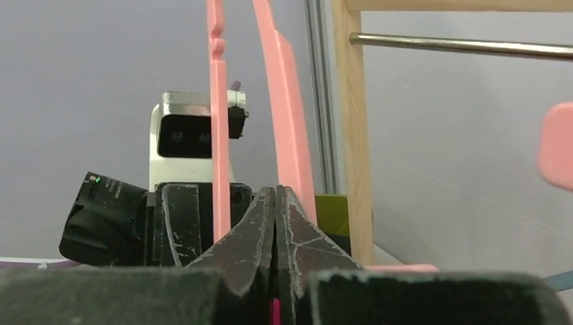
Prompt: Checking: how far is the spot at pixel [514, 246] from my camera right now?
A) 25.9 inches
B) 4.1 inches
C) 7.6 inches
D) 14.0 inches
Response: A

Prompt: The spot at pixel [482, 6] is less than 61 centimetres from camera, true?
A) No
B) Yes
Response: B

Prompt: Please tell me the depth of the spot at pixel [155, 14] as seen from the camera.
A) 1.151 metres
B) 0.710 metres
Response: B

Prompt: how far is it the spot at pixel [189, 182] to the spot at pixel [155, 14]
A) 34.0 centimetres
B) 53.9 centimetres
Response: B

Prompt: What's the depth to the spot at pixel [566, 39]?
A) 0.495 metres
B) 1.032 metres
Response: A

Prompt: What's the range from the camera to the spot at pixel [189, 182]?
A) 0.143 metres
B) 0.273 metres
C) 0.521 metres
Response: B

